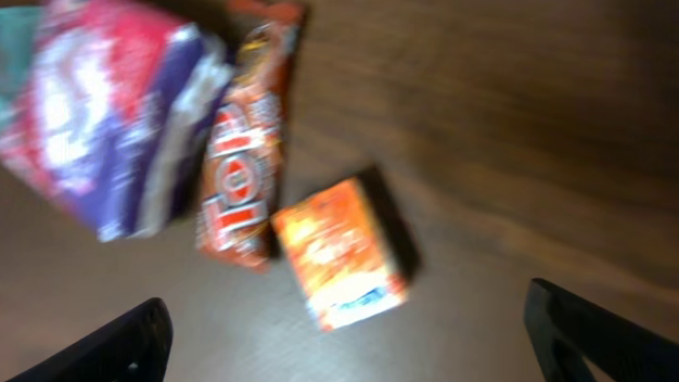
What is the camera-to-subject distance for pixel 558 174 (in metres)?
0.194

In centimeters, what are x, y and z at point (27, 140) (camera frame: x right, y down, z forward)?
(-19.1, -3.1, 21.2)

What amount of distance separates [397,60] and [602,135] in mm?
121

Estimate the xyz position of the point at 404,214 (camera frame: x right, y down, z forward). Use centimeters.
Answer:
(3.9, 1.4, 21.3)

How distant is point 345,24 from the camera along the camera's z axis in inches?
8.87

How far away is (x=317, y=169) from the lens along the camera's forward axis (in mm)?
227

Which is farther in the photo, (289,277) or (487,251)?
(289,277)

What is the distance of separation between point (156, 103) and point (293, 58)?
0.299 ft

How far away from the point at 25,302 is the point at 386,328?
0.295 meters

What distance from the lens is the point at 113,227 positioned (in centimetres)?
20.0

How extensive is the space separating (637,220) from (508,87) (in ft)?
0.320

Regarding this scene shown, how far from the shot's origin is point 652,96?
0.605 feet

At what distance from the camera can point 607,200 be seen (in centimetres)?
18.8

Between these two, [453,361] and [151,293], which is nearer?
[453,361]

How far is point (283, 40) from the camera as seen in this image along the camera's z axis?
218 mm

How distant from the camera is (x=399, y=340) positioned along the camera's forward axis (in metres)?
0.211

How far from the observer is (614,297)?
0.186 metres

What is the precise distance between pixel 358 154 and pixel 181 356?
18.9 centimetres

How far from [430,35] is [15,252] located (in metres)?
0.363

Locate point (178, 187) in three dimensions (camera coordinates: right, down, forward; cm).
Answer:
(-10.6, -0.2, 23.1)
